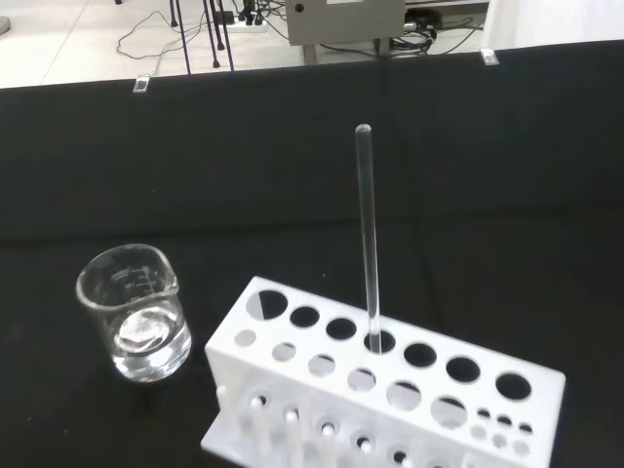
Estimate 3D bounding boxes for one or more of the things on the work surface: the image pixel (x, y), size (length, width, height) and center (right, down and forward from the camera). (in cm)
clear glass beaker: [130, 292], [7.0, 6.7, 9.6], [-14.0, 6.7, 48.7] cm

